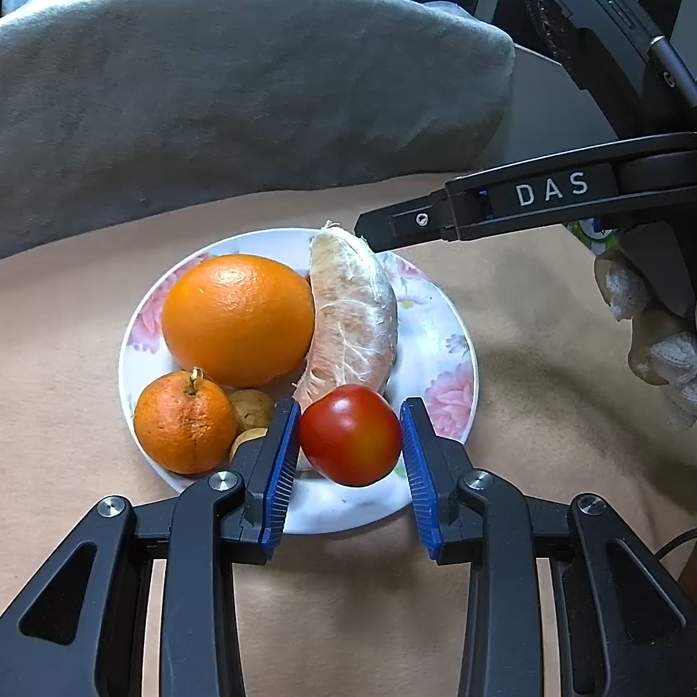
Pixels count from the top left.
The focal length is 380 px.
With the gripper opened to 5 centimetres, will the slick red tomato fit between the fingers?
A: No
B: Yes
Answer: B
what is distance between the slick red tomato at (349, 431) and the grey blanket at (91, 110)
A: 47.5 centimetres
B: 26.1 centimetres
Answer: B
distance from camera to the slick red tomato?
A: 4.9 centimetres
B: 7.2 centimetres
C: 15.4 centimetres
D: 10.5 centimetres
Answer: D
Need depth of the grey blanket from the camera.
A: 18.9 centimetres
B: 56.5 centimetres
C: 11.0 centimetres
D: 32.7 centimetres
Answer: A
